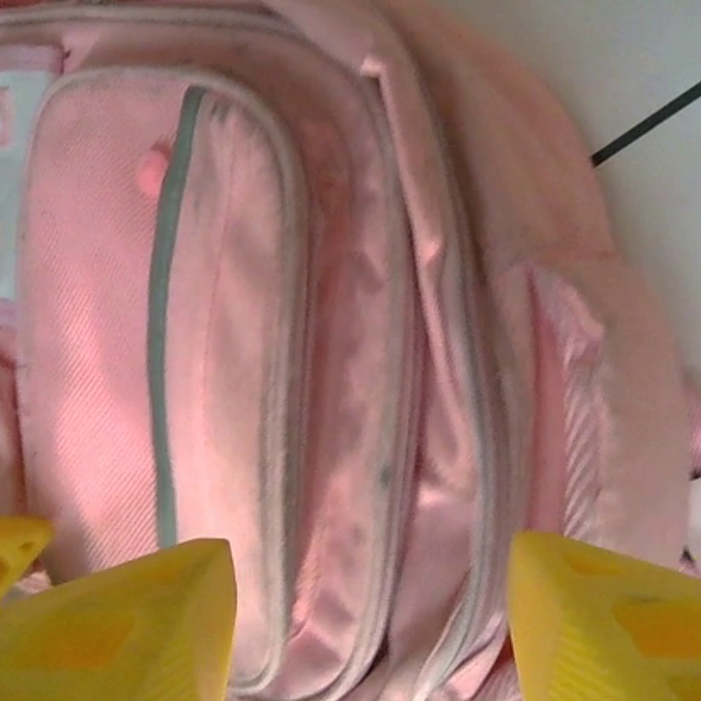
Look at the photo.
If the hand sits mid-frame, which side of it, left or right, has less room to spare because of the backpack at (x=236, y=248)?
A) left
B) right
-> A
Compared with the spot now at the image centre, does the backpack at (x=236, y=248) slip out of the picture later or earlier when the camera turns left?
A) later
B) earlier
-> A
